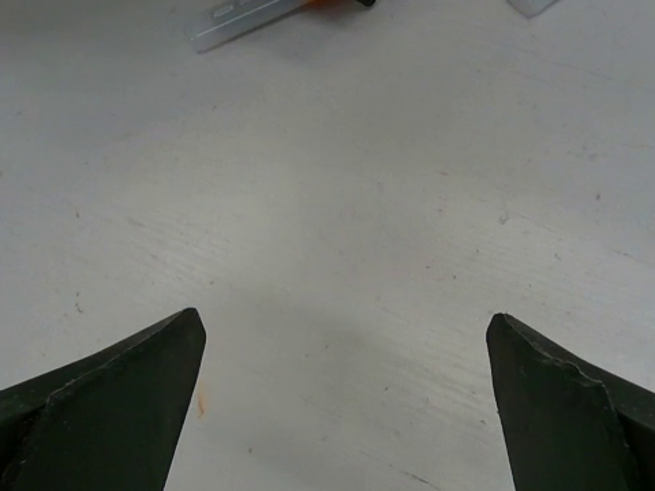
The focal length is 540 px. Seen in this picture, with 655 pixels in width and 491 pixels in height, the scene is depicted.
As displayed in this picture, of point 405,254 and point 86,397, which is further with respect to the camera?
point 405,254

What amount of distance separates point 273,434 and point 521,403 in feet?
0.507

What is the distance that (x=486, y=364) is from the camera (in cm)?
23.5

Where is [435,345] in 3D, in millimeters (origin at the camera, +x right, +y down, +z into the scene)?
(50, 47, 244)

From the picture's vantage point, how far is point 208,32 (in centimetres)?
33.9

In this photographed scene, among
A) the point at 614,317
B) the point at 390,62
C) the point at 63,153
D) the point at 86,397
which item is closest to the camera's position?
the point at 86,397

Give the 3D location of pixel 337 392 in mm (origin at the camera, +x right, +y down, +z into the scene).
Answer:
(5, 68, 245)

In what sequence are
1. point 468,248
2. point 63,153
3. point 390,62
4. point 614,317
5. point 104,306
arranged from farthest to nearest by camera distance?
point 63,153 > point 390,62 > point 104,306 > point 468,248 > point 614,317

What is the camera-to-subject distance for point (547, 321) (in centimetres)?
23.7

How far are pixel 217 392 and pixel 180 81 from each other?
0.194m

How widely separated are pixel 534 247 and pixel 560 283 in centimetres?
2.1

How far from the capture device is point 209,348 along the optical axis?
10.51 inches

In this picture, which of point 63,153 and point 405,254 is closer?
point 405,254

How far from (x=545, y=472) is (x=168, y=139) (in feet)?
0.927

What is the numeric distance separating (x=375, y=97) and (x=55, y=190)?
0.196 meters

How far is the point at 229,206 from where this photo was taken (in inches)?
11.68

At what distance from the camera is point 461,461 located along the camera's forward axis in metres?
0.222

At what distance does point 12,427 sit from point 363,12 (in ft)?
1.030

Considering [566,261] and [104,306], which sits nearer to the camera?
[566,261]

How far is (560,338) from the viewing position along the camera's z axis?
0.233 m

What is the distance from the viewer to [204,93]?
0.332 meters

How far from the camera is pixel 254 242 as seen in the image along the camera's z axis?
285 mm

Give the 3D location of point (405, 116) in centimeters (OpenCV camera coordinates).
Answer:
(4.4, -7.1, 29.6)
